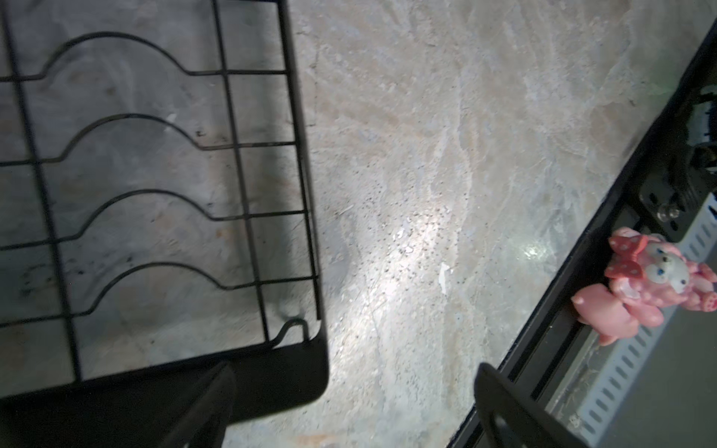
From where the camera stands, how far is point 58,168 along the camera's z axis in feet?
0.449

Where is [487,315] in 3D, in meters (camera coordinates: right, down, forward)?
(0.106, 0.063, 0.200)

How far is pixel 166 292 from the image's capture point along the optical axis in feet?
0.496

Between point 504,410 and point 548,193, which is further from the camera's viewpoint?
point 548,193

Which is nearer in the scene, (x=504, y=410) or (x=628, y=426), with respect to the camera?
(x=504, y=410)

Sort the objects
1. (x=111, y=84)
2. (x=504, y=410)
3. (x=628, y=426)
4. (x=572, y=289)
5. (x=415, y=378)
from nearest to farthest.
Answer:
(x=504, y=410)
(x=111, y=84)
(x=415, y=378)
(x=572, y=289)
(x=628, y=426)

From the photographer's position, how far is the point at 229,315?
0.159 m

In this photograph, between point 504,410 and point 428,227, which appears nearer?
point 504,410

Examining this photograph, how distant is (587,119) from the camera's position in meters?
0.211

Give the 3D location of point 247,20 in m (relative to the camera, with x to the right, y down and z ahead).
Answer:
(-0.065, -0.119, 0.153)

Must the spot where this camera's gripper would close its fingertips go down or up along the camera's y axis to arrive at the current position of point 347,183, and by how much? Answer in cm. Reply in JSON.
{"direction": "up", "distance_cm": 8.1}

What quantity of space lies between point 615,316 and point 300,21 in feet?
0.982

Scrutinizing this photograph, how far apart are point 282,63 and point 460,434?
284 millimetres

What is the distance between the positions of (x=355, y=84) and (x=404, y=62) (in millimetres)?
40

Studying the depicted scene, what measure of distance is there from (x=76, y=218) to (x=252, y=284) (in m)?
0.100

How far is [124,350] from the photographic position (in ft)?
0.485

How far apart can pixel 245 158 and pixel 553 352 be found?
0.919ft

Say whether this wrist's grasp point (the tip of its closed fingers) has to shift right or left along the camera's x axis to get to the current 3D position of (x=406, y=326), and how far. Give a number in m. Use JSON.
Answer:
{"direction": "right", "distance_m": 0.040}

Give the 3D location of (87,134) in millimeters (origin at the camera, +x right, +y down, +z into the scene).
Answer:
(-147, -50, 139)

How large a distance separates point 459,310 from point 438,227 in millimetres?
63

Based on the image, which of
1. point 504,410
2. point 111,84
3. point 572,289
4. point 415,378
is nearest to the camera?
point 504,410

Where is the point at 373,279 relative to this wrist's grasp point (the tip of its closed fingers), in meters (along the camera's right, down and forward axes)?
(0.014, -0.018, 0.085)

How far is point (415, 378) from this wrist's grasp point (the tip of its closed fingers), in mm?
119

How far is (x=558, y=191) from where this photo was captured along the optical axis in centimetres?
20.9

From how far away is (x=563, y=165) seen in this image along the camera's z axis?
208mm

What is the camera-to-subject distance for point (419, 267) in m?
0.186

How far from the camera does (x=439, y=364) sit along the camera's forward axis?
19.3cm
